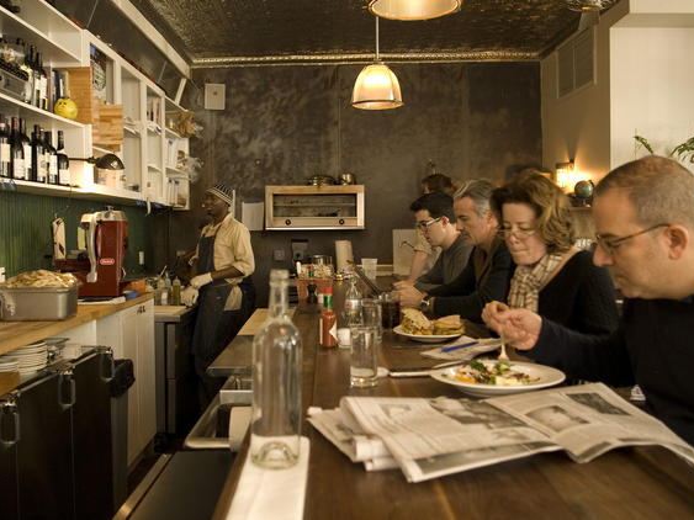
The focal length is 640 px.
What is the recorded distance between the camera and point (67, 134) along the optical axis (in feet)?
12.5

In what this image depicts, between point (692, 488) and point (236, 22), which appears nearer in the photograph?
point (692, 488)

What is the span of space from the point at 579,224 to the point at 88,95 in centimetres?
452

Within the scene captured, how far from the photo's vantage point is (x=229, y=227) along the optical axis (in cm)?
563

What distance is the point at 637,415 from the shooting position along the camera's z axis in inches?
48.1

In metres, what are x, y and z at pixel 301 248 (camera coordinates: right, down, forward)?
(-0.53, -0.14, 7.41)

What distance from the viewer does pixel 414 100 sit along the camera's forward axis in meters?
7.50

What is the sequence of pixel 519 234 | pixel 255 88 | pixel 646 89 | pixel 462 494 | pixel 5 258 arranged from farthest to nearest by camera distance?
1. pixel 255 88
2. pixel 646 89
3. pixel 5 258
4. pixel 519 234
5. pixel 462 494

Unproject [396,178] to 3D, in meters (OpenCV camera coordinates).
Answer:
(0.58, -0.96, 7.54)

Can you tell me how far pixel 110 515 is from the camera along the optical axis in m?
3.22

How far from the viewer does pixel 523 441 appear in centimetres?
110

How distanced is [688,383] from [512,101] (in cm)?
659

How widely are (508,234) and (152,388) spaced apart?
299 cm

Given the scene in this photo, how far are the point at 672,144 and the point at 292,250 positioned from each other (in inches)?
158

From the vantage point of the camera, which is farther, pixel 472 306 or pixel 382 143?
pixel 382 143

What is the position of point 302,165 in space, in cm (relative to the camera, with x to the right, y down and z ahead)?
(-52, -110, 750)

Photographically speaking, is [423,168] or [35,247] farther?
[423,168]

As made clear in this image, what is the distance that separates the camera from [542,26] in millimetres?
6482

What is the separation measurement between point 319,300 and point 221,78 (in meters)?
4.54

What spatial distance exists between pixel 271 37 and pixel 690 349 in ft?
19.6

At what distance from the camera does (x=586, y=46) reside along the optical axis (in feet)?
20.4

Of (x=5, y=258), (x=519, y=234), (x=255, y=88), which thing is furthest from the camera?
(x=255, y=88)

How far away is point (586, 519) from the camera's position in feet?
2.94
